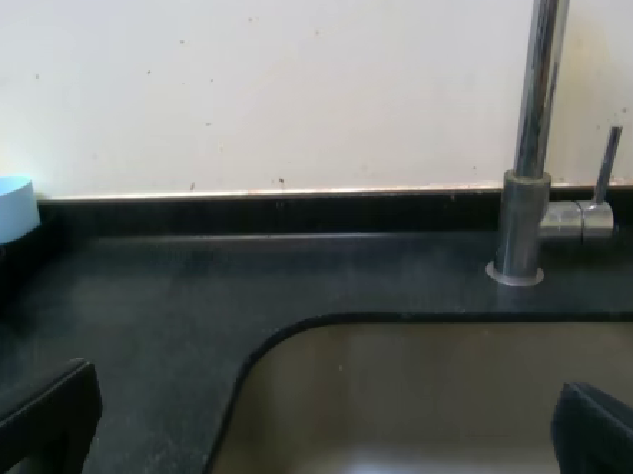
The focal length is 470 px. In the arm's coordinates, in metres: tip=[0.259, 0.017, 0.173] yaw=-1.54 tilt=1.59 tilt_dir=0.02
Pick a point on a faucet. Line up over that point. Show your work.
Faucet: pixel (536, 113)
Where the gripper would land: below the image
Offset right in the image ≈ 0.157 m
Offset up in the image ≈ 0.293 m
Image right, in the arm's axes = (cos(yaw), sin(yaw)) = (cos(-1.54), sin(-1.54)) = (0.031, -1.000)
Image up, in the arm's axes = (-sin(yaw), cos(yaw)) = (1.000, 0.031)
Move = offset right × image right + offset up × image up = 0.157 × (0.031, -1.000) + 0.293 × (1.000, 0.031) = (0.298, -0.148) m
New position = tip + move = (0.259, 0.017) + (0.298, -0.148) = (0.557, -0.131) m
Length of the move = √(0.298² + (-0.148)²) = 0.333 m
Lined up already (within 0.02 m)? 0.333 ≥ 0.02, so no
